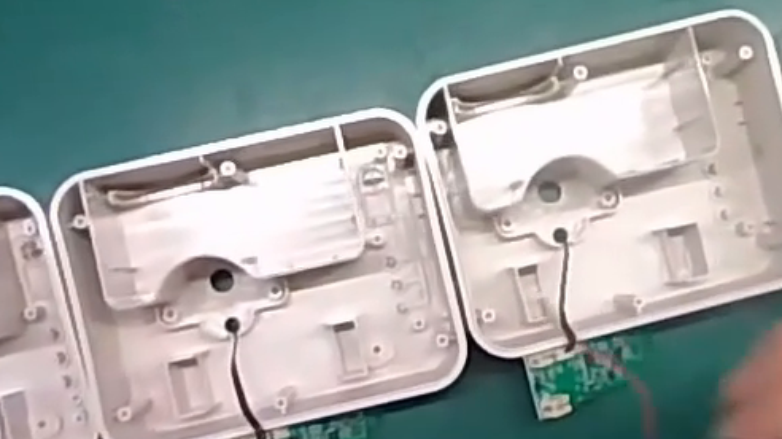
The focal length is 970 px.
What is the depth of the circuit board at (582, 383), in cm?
34.2
